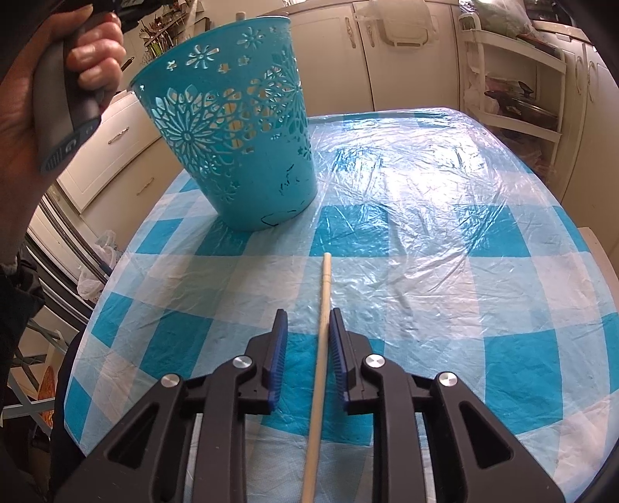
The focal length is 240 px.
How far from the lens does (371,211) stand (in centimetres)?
17.9

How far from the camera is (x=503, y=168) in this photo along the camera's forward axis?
0.171 m

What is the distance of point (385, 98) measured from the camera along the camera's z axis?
0.753 meters

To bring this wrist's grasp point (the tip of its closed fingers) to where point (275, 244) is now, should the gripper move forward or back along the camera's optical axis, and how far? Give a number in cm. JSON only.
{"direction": "forward", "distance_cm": 5.1}

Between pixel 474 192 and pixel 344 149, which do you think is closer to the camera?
pixel 474 192

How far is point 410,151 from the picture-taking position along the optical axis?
22.4 cm

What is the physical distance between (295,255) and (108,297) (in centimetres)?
22.1

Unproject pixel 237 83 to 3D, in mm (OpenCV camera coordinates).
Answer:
(-41, -99, 103)

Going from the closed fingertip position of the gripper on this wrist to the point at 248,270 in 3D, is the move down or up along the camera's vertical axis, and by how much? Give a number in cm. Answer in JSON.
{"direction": "up", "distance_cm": 2.8}

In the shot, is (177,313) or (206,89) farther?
(177,313)

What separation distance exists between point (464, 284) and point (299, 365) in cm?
10.5

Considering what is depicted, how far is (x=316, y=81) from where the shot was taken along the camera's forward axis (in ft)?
2.552

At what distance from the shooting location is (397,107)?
0.768m

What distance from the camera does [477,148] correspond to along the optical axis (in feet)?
0.668

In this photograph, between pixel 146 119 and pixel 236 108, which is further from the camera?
pixel 146 119

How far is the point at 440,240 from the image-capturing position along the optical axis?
144 millimetres

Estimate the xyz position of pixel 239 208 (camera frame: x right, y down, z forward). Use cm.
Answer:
(-5.4, -3.9, 17.7)

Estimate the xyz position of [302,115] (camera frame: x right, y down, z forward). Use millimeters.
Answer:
(-5, -107, 155)

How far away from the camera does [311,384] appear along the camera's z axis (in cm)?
10.8

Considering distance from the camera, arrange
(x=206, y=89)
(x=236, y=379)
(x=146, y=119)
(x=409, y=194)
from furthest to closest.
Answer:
(x=146, y=119) → (x=409, y=194) → (x=206, y=89) → (x=236, y=379)

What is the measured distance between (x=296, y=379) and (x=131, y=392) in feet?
0.425

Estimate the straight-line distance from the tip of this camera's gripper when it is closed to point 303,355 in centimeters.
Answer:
1.8

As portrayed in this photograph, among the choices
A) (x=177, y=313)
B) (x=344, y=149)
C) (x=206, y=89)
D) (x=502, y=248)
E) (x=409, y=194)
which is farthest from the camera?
(x=344, y=149)

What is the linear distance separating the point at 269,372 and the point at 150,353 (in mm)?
128

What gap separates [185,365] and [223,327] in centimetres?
3.8

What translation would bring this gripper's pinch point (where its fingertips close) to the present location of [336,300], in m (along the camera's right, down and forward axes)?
(0.014, -0.012, 0.008)
